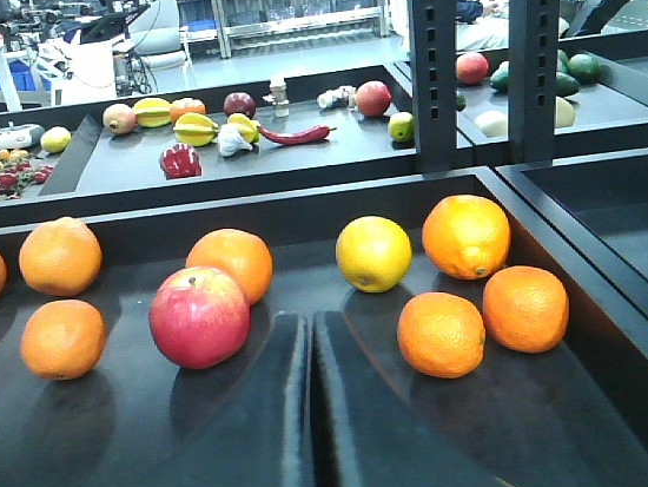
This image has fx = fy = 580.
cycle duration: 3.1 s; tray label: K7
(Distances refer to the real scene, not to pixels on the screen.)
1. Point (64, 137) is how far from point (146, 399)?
39.5 inches.
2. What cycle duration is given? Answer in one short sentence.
The cycle duration is 3.1 s.
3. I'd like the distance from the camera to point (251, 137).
46.7 inches.
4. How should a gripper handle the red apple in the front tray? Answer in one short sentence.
Grip it gently around its sides so it doesn't bruise.
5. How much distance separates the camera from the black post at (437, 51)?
28.6 inches.
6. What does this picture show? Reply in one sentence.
A robot gripper's dark fingers reach over a black tray of round fruit, with more trays of produce and a bright indoor space behind it.
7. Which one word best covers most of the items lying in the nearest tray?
Fruit
